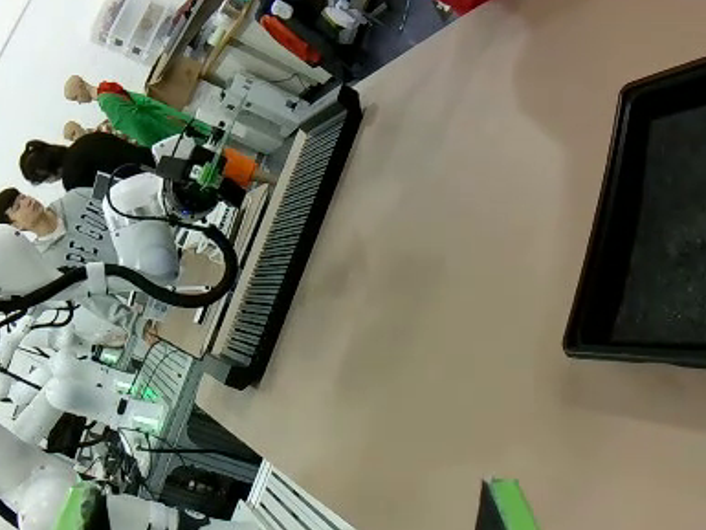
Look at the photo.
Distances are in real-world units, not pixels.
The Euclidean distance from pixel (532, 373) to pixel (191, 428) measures 180.9 centimetres.
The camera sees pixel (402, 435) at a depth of 54.5 centimetres.
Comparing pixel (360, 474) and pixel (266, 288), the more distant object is pixel (266, 288).
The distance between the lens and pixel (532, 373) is 43.6 centimetres.
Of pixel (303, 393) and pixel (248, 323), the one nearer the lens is pixel (303, 393).
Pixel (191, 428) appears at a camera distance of 206.2 centimetres.
